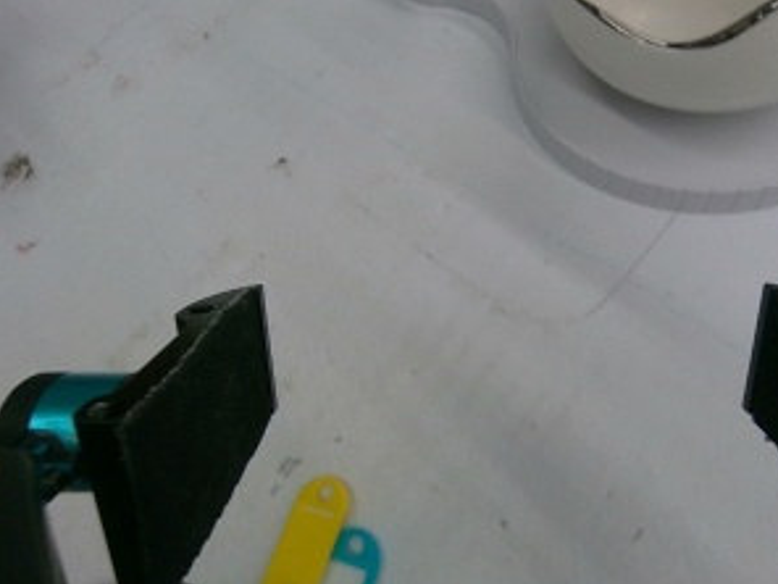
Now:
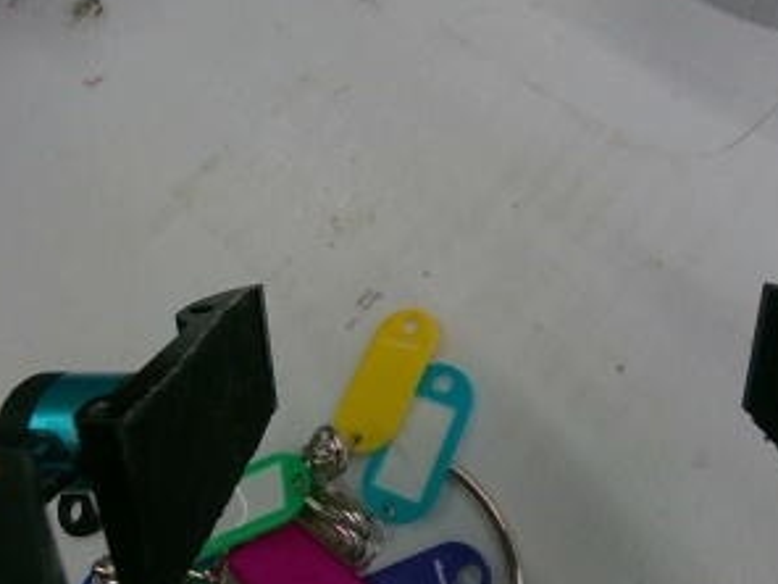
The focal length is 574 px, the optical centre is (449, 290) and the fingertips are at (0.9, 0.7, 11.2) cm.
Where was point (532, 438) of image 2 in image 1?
out of view
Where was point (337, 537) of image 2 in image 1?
out of view
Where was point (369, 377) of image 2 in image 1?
[289, 546]
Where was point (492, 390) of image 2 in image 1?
[397, 548]
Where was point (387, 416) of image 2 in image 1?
[306, 583]
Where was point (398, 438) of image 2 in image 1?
out of view
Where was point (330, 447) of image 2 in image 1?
out of view
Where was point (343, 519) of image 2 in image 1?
out of view
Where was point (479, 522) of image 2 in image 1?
out of view
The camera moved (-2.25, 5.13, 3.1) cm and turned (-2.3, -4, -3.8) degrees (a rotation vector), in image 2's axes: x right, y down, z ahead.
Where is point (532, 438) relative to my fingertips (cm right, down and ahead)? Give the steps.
Same point in image 1: out of view, so can't triangulate
Depth ≈ 16.5 cm
Right of the camera = (x - centre x) × depth / focal length = (532 - 449) × 16.5 / 574 = 2.4 cm
Down from the camera = (y - centre y) × depth / focal length = (438 - 290) × 16.5 / 574 = 4.3 cm
Offset = (right, down, depth) - fingertips = (2.4, 4.3, 16.5) - (0.9, 0.7, 11.2) = (1.5, 3.6, 5.3) cm
Would closing now pinch that exact spot? no
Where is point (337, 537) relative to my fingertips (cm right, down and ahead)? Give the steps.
Same point in image 1: out of view, so can't triangulate
Depth ≈ 15.7 cm
Right of the camera = (x - centre x) × depth / focal length = (337 - 449) × 15.7 / 574 = -3.1 cm
Down from the camera = (y - centre y) × depth / focal length = (537 - 290) × 15.7 / 574 = 6.8 cm
Offset = (right, down, depth) - fingertips = (-3.1, 6.8, 15.7) - (0.9, 0.7, 11.2) = (-4.0, 6.1, 4.5) cm
Would closing now pinch that exact spot? no
